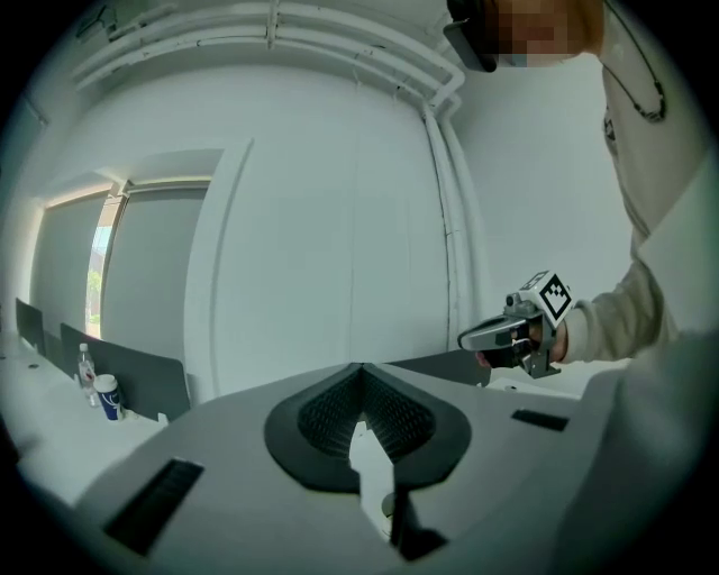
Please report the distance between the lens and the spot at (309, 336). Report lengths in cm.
In camera coordinates, the spot at (309, 336) has a depth of 55.4 cm.

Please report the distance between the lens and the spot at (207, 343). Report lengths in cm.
In camera coordinates, the spot at (207, 343) has a depth of 40.3 cm.

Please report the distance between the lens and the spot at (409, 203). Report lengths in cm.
In camera coordinates, the spot at (409, 203) has a depth of 80.2 cm.

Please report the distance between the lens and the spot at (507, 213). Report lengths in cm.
In camera coordinates, the spot at (507, 213) has a depth of 79.4 cm.

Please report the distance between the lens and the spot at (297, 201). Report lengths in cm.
In camera coordinates, the spot at (297, 201) has a depth of 58.7 cm.

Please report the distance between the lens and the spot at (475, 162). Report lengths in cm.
In camera coordinates, the spot at (475, 162) has a depth of 94.3 cm.

